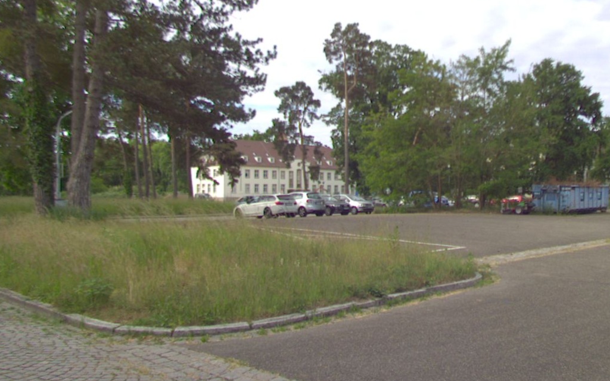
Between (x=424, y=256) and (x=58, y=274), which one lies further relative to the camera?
(x=424, y=256)

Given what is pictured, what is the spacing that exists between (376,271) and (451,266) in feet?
5.80

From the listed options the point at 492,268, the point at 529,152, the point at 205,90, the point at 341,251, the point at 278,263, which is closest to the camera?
the point at 278,263

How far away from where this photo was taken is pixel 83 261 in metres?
8.91

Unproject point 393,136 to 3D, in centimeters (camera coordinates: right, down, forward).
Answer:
(598, -352, 3937)

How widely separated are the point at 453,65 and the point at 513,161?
7084 millimetres

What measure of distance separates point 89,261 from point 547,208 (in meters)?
28.8

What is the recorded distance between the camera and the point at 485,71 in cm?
3439

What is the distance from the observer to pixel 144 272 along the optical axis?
9.46 m

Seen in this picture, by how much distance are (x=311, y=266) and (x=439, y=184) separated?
2946cm

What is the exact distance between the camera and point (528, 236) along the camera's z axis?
744 inches

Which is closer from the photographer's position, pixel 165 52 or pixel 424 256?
pixel 424 256

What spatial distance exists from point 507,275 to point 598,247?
6.67 metres

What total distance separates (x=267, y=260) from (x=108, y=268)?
7.57 ft

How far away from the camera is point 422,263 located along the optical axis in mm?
10213

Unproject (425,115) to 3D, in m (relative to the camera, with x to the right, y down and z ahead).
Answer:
(7.93, -4.74, 38.11)

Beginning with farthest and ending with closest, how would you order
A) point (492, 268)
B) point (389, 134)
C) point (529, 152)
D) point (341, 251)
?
point (389, 134)
point (529, 152)
point (492, 268)
point (341, 251)

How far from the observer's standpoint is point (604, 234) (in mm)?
20310

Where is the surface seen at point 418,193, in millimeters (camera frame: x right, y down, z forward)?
(7486, 184, 38451)

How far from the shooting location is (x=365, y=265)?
32.9 feet

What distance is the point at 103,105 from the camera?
2910cm

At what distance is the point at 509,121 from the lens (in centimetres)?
3408

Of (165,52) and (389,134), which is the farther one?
(389,134)
